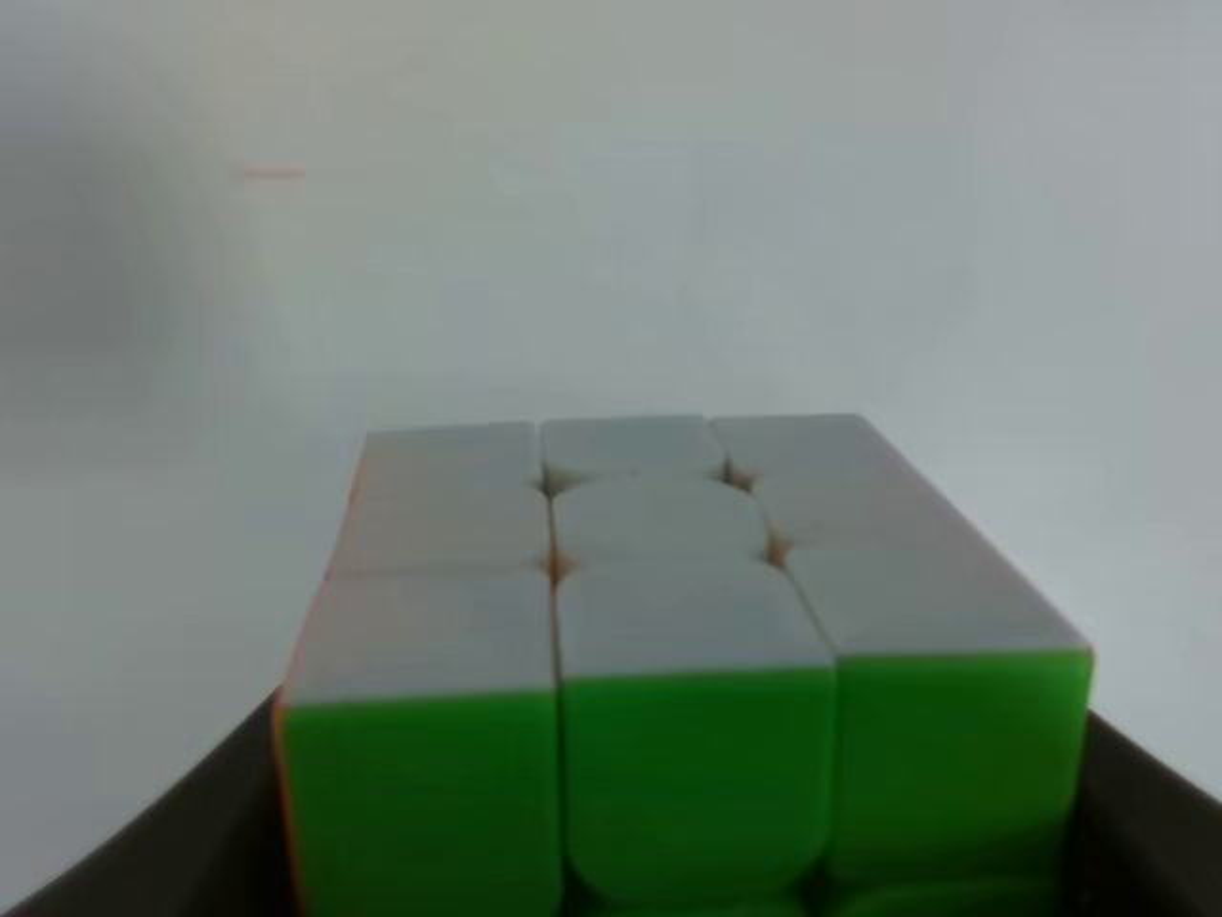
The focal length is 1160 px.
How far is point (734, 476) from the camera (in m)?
0.110
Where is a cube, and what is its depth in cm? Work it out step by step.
Pixel: (697, 677)
Edges: (564, 737), (833, 727)
Apparent size = sqrt((833 - 564)^2 + (737 - 727)^2) = 269 px
True size: about 1.8 cm
Distance from the camera = focal length * true size / apparent size = 1160 * 1.8 / 269 = 7.8 cm
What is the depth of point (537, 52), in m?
0.244
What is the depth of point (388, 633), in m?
0.080
